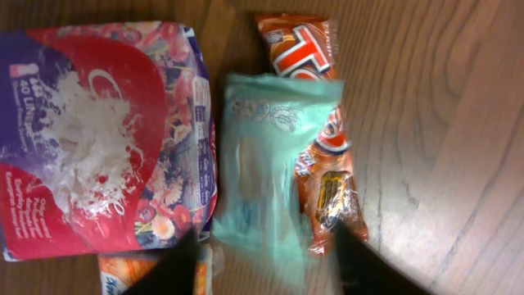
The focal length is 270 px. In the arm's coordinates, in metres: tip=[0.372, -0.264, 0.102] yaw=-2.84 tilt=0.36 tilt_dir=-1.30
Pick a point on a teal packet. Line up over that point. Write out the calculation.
Teal packet: pixel (274, 164)
Where the gripper would land: (258, 192)
Error right in the image ≈ 0.009 m
Error up in the image ≈ 0.019 m
Image right, in the arm's axes = (cos(yaw), sin(yaw)) = (cos(-2.84), sin(-2.84)) = (-0.955, -0.297)
Image up, in the arm's axes = (-sin(yaw), cos(yaw)) = (0.297, -0.955)
Move = error right × image right + error up × image up = 0.009 × (-0.955, -0.297) + 0.019 × (0.297, -0.955) = (-0.003, -0.021) m
Goal = tip + move = (0.372, -0.264) + (-0.003, -0.021) = (0.369, -0.285) m
Length of the move = √((-0.003)² + (-0.021)²) = 0.021 m
Lined up before the move (within 0.02 m)? 0.021 ≥ 0.02, so no
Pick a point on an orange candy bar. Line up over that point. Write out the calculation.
Orange candy bar: pixel (304, 49)
Where the gripper would land: (258, 192)
Error right in the image ≈ 0.029 m
Error up in the image ≈ 0.094 m
Image right, in the arm's axes = (cos(yaw), sin(yaw)) = (cos(-2.84), sin(-2.84)) = (-0.955, -0.297)
Image up, in the arm's axes = (-sin(yaw), cos(yaw)) = (0.297, -0.955)
Move = error right × image right + error up × image up = 0.029 × (-0.955, -0.297) + 0.094 × (0.297, -0.955) = (0.000, -0.098) m
Goal = tip + move = (0.372, -0.264) + (0.000, -0.098) = (0.372, -0.362) m
Length of the move = √(0.000² + (-0.098)²) = 0.098 m
Lined up before the move (within 0.02 m)? 0.098 ≥ 0.02, so no
